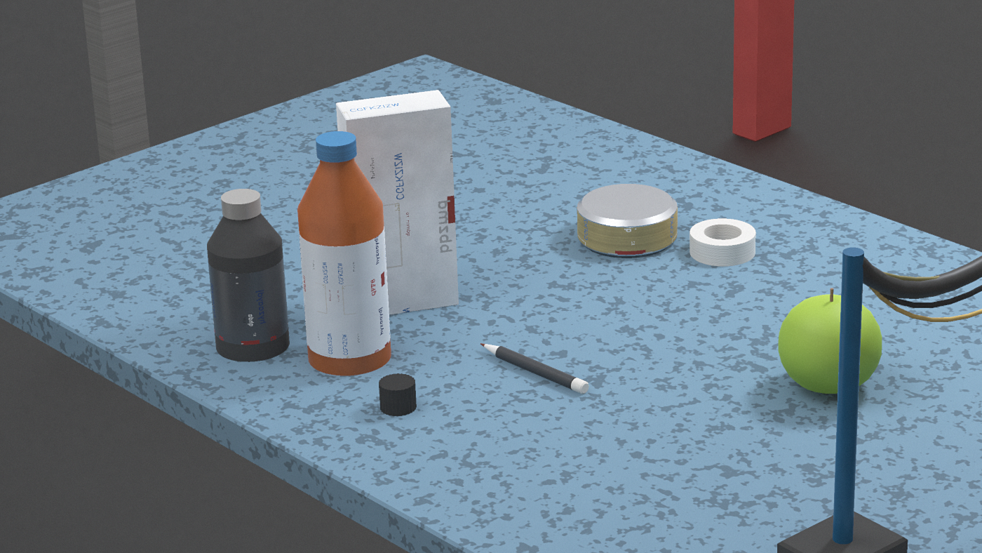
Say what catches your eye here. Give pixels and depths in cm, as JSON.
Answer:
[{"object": "bottle", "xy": [247, 281], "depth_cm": 182.6}, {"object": "pen", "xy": [539, 368], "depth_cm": 181.3}]

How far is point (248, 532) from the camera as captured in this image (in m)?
2.985

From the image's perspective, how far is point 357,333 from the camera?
5.955ft

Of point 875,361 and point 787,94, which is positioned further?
point 787,94

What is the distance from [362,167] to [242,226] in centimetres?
10.9

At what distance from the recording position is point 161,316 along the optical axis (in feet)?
6.343

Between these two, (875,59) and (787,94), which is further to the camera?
(875,59)

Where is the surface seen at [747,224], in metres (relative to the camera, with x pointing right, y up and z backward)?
(0.216, 0.043, -2.013)

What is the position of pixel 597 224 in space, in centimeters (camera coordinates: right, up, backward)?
(8.9, 4.3, -199.8)

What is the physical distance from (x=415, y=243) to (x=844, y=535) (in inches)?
19.30

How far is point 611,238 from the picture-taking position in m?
1.996

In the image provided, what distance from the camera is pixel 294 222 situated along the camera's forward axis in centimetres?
209.3

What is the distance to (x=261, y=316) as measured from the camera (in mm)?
1841

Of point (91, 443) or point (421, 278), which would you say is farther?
point (91, 443)

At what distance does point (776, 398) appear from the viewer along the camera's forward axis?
1.775 meters

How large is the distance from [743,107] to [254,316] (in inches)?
92.39

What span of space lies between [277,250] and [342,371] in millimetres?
106

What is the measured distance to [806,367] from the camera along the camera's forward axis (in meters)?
1.747
